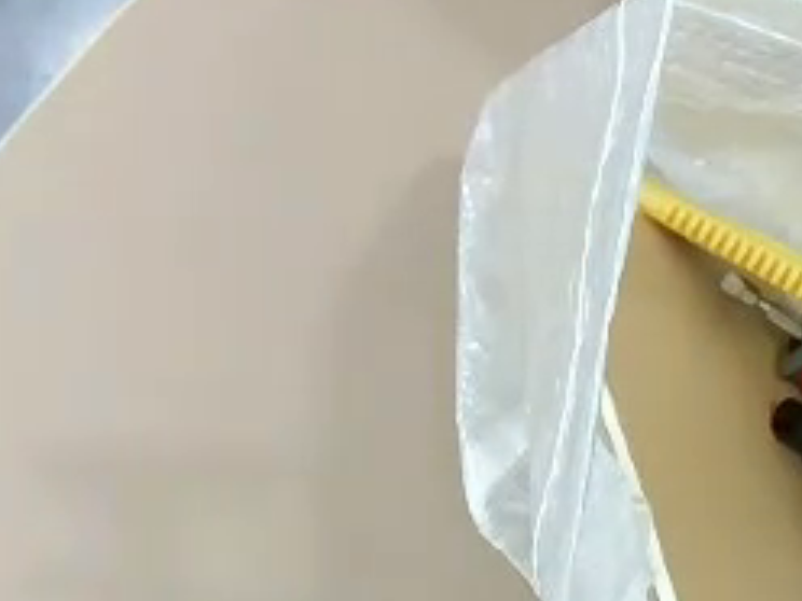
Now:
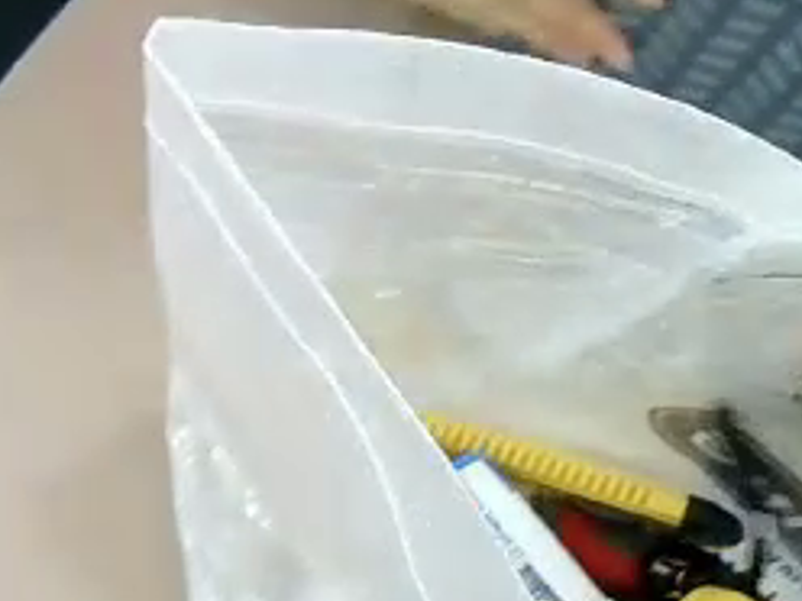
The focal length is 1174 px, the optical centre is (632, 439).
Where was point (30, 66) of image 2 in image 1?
out of view
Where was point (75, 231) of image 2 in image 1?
out of view
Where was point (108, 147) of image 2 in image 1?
out of view
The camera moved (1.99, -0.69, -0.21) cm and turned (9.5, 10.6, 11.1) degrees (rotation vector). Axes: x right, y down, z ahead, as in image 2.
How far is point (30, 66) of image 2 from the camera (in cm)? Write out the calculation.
Same point in image 1: out of view, so can't triangulate
Depth ~ 35.8 cm
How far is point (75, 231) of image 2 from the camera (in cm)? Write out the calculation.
Same point in image 1: out of view, so can't triangulate
Depth ~ 35.8 cm
